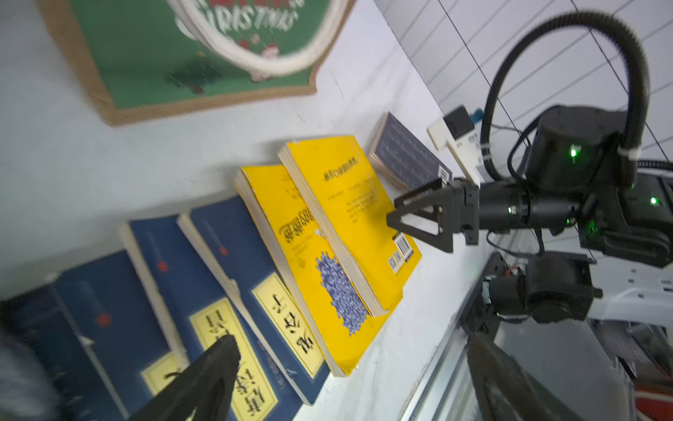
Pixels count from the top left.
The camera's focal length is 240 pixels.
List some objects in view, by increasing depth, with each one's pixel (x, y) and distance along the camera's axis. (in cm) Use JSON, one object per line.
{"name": "dark blue book", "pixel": [107, 305], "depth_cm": 15.6}
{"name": "dark blue book", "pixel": [179, 287], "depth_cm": 17.6}
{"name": "green Christmas placemat", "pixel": [135, 60], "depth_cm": 18.9}
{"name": "dark blue book", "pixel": [224, 234], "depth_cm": 20.4}
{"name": "yellow book", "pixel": [342, 326], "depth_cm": 23.8}
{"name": "yellow book", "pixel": [336, 180], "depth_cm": 29.6}
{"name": "dark blue book", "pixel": [394, 152], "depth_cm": 41.5}

